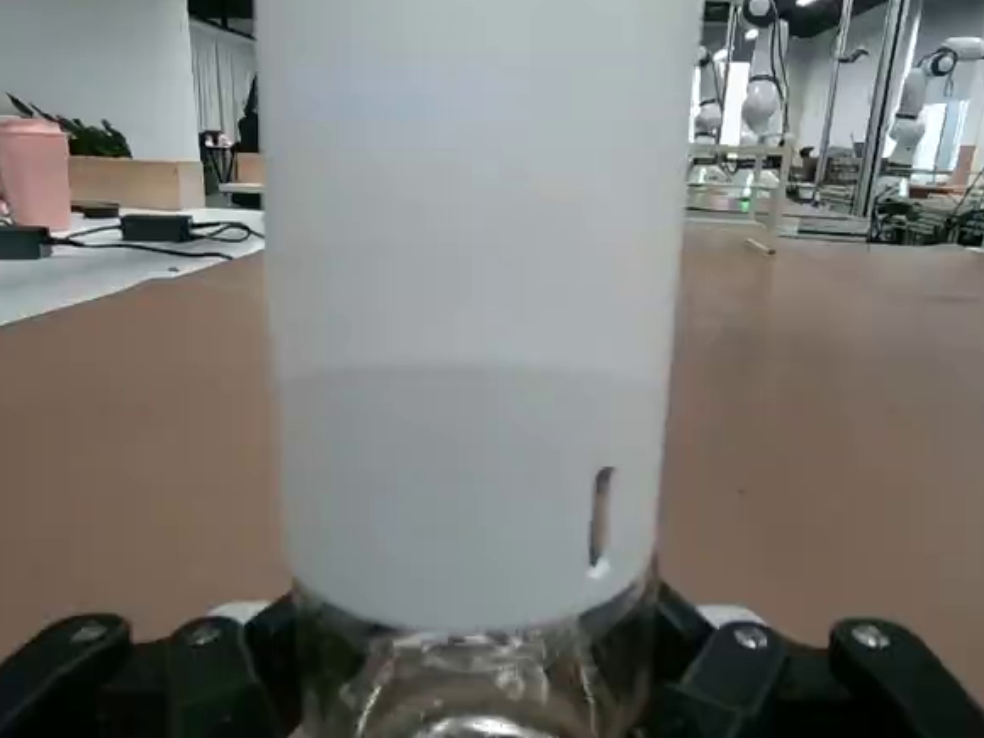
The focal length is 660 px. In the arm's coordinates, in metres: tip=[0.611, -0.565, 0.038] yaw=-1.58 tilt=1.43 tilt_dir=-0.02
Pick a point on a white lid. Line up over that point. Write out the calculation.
White lid: at (479, 263)
Where the gripper would land: (493, 698)
Gap right in the image ≈ 0.001 m
Gap up in the image ≈ -0.062 m (as if seen from straight overhead; perspective puts the point's pixel above the landing spot)
Image right, in the arm's axes = (cos(yaw), sin(yaw)) = (cos(-1.58), sin(-1.58)) = (-0.009, -1.000)
Image up, in the arm's axes = (-sin(yaw), cos(yaw)) = (1.000, -0.009)
Move = gap right × image right + gap up × image up = 0.001 × (-0.009, -1.000) + (-0.062) × (1.000, -0.009) = (-0.062, 0.000) m
New position = tip + move = (0.611, -0.565) + (-0.062, 0.000) = (0.549, -0.565) m
Distance to move = √((-0.062)² + 0.000²) = 0.062 m
Lined up already (within 0.02 m)? 0.062 ≥ 0.02, so no
